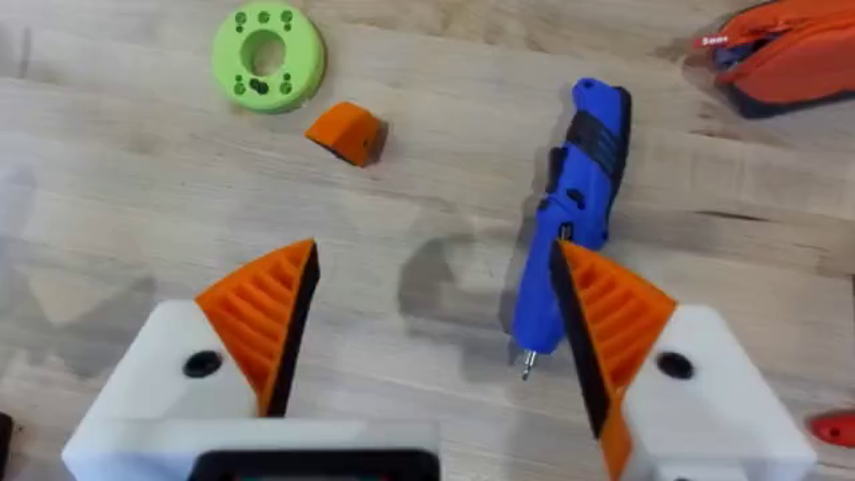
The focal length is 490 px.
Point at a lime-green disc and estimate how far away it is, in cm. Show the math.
Pixel: (265, 22)
Edges: (213, 57), (323, 57)
Size in the image = 323 - 213 = 110 px
Physical size ≈ 9.0 cm
Depth = focal length × physical size / size in the image = 490 × 9.0 / 110 = 40.1 cm
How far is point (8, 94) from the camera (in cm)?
42.7
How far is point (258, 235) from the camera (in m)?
0.407
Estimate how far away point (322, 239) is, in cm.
40.3
